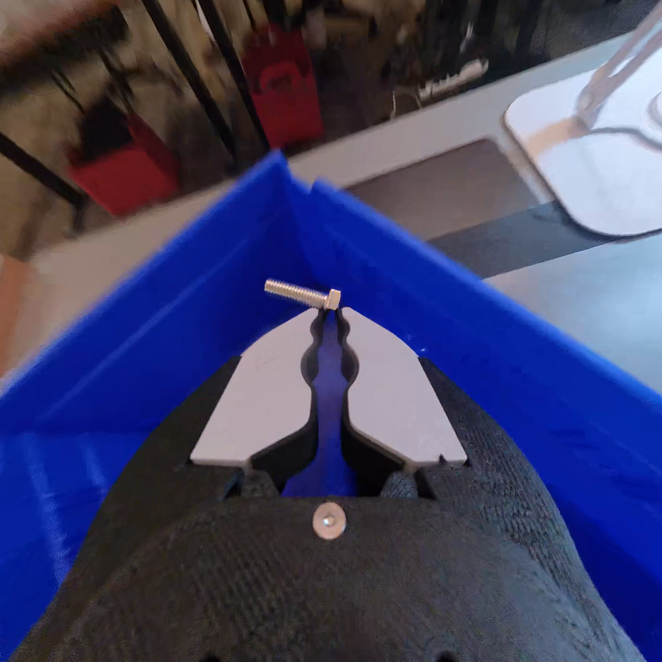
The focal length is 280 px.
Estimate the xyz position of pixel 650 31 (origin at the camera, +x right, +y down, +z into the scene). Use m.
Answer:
(0.189, -0.177, 0.164)

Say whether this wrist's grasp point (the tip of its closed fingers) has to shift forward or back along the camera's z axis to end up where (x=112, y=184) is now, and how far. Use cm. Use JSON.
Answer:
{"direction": "forward", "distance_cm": 131.8}

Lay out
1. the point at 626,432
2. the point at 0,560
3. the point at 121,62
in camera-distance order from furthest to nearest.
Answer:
the point at 121,62 > the point at 0,560 > the point at 626,432

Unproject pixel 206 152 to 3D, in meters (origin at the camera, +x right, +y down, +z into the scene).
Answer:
(-0.731, -1.049, 1.633)

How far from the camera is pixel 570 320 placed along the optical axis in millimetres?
183

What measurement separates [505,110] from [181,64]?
164.4cm

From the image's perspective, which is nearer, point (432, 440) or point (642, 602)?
point (432, 440)

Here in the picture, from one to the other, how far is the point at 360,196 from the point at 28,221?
2.631 meters

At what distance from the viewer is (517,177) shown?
23.0cm

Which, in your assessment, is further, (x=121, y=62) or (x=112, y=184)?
(x=121, y=62)

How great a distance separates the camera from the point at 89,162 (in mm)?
1412

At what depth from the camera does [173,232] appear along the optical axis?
0.306m

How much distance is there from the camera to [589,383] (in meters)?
0.088

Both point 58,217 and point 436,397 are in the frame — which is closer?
point 436,397

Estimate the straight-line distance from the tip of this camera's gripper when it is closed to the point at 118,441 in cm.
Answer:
17.8

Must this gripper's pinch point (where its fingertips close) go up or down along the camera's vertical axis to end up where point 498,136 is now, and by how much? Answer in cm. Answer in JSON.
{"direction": "up", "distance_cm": 16.6}

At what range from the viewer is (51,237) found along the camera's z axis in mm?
1707

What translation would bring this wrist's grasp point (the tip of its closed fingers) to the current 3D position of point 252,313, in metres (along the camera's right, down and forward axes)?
(-0.059, -0.004, 0.066)

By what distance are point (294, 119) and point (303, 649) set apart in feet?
5.505

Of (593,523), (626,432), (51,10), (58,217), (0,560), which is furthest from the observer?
(58,217)

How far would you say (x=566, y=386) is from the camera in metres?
0.097

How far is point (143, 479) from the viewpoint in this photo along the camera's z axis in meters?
0.060

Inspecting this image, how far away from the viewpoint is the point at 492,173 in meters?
0.237

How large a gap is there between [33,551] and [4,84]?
1.718m

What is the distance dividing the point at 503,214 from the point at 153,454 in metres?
0.267

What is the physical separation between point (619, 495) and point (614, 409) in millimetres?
56

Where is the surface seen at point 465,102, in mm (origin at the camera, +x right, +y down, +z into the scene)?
(132, -225, 274)
